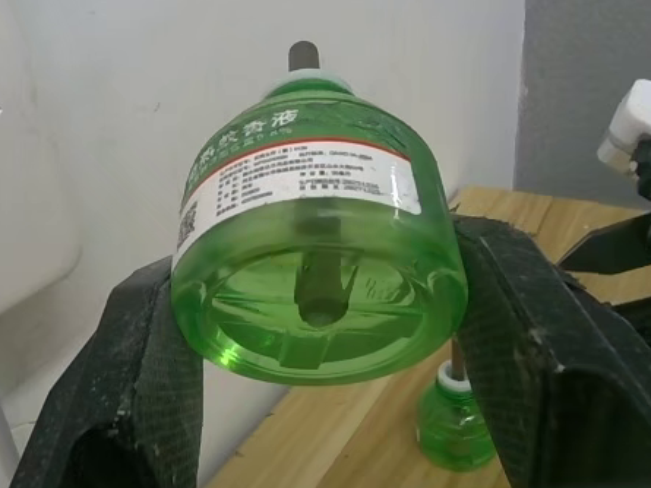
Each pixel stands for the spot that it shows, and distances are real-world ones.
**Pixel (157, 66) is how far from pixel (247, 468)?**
Approx. 21.7 cm.

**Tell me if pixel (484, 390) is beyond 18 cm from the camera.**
No.

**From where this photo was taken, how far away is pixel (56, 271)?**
Approx. 18.5 cm.

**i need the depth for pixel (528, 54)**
Approx. 67.7 cm.

